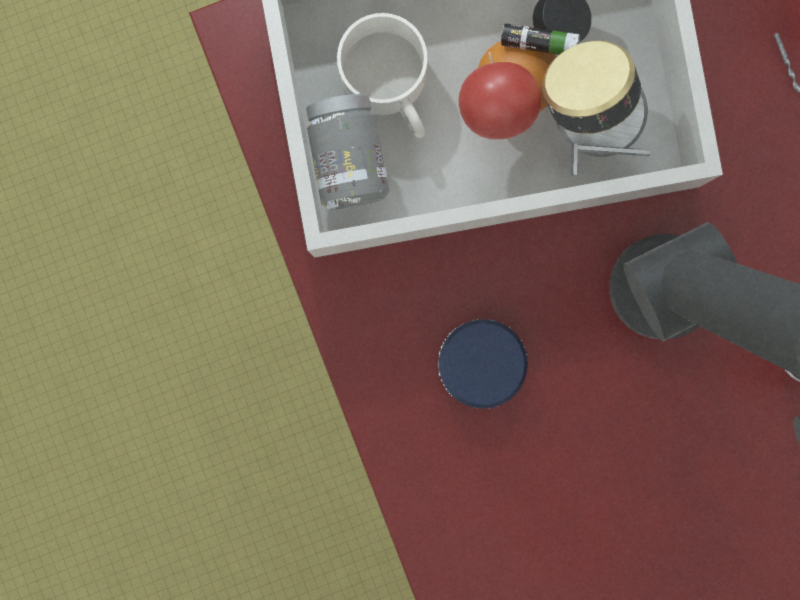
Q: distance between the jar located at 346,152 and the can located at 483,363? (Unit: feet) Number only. 0.8
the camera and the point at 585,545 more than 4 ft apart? yes
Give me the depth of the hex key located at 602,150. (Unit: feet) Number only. 5.1
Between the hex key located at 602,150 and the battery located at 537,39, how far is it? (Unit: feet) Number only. 0.4
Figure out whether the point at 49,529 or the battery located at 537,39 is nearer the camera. battery located at 537,39
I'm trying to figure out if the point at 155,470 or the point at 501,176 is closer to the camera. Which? point at 501,176
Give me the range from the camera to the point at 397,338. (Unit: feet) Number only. 5.4
